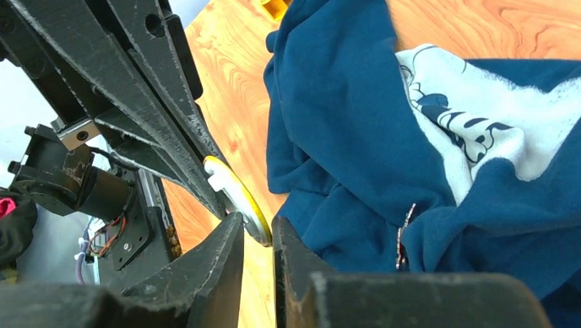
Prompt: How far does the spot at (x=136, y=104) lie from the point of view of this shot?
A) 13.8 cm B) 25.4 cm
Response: A

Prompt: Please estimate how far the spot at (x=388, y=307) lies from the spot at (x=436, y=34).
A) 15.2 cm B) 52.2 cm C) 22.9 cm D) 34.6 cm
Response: D

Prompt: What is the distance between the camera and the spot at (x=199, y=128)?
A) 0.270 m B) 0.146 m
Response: B

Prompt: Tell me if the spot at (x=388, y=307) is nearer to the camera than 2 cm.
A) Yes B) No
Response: B

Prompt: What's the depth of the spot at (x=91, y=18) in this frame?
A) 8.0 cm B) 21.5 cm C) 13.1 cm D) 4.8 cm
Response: C

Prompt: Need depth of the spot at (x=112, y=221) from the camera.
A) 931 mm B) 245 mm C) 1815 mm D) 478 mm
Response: D

